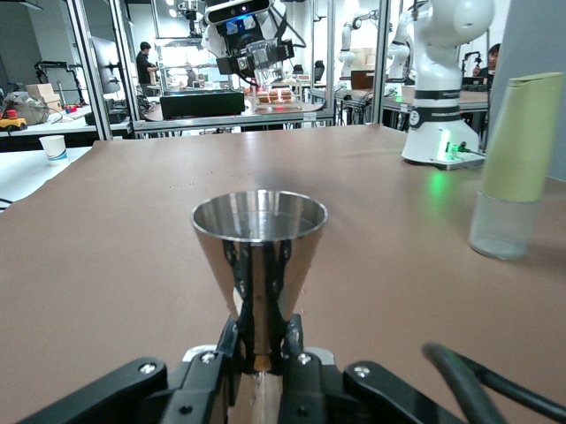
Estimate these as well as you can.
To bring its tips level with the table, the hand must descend 12.8 centimetres.
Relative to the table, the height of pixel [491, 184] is 10.1 centimetres.
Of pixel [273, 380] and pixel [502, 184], pixel [502, 184] is lower.
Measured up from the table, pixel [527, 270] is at 0.0 centimetres.
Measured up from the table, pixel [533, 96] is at 21.3 centimetres.
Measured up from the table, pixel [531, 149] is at 15.3 centimetres.
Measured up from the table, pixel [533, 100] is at 20.8 centimetres.
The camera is 25.1 centimetres above the table.
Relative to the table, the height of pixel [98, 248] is 0.0 centimetres.
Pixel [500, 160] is 13.5 centimetres above the table.
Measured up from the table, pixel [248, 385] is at 13.1 centimetres.
